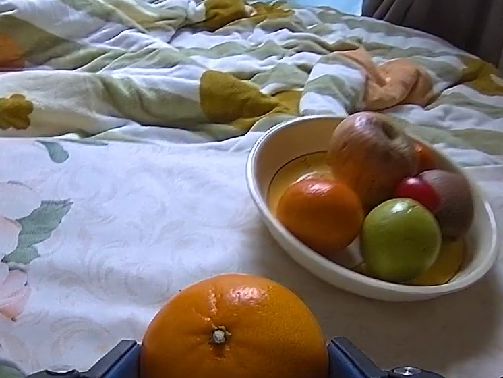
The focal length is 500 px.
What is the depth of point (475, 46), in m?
1.34
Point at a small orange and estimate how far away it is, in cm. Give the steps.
Location: (319, 210)
Opposite edges: (292, 183), (353, 240)
Size in pixels = √((353 − 292)² + (240 − 183)²) = 83 px
True size ≈ 5.2 cm
Depth = focal length × true size / size in pixels = 500 × 5.2 / 83 = 31.3 cm
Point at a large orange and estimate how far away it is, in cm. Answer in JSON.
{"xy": [233, 353], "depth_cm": 11.8}
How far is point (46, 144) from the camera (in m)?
0.39
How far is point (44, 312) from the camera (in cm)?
27.5
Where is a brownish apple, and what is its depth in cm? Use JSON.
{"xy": [371, 152], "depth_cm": 33.4}
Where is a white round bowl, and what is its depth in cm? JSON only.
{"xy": [301, 136], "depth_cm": 40.3}
